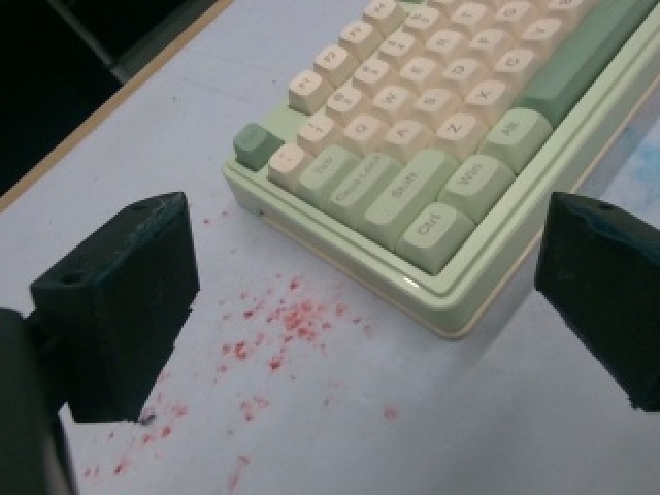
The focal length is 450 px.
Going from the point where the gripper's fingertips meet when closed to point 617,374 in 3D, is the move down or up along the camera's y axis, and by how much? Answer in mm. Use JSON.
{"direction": "down", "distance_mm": 27}

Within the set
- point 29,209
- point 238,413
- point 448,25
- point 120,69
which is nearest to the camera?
point 238,413

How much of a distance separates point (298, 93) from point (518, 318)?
140 mm

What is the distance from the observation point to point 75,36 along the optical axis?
1.424m

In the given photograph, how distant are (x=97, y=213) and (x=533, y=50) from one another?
28.4cm

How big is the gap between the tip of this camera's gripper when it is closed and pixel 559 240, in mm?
43

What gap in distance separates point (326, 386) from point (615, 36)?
0.168 m

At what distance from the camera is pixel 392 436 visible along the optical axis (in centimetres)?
14.2

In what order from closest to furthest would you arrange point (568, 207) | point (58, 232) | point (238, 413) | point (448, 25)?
1. point (568, 207)
2. point (238, 413)
3. point (448, 25)
4. point (58, 232)

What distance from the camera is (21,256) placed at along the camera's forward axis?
32.5 centimetres

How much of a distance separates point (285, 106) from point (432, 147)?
0.090 metres

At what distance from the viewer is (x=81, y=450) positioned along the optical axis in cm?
19.5

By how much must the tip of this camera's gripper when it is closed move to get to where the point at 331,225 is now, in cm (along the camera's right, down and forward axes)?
(-0.8, -0.4, 6.4)

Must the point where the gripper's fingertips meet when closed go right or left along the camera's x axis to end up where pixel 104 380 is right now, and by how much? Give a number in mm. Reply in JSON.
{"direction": "left", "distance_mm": 44}

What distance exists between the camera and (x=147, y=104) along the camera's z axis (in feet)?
1.268

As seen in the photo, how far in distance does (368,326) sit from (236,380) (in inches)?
2.31

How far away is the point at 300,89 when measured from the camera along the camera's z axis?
0.213 m

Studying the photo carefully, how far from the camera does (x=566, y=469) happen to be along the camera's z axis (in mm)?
117

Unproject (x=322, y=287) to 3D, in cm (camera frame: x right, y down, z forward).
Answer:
(-0.3, 1.7, 18.9)

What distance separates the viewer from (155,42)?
1.561 metres

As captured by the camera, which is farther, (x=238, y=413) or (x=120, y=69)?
(x=120, y=69)

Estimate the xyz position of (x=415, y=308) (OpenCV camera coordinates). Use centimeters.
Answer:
(2.9, 2.1, 15.1)

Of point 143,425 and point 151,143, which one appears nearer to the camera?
point 143,425

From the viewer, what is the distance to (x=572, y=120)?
15.4cm

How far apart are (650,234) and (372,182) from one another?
3.99 inches

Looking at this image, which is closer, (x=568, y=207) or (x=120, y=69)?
(x=568, y=207)

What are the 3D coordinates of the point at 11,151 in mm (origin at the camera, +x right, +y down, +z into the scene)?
(-1087, -328, 1556)
